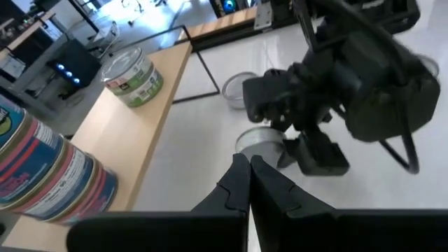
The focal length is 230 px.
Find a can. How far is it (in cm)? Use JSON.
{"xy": [131, 77], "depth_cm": 35.1}
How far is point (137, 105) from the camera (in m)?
0.390
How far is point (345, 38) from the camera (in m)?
0.186
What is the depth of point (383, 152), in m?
0.336
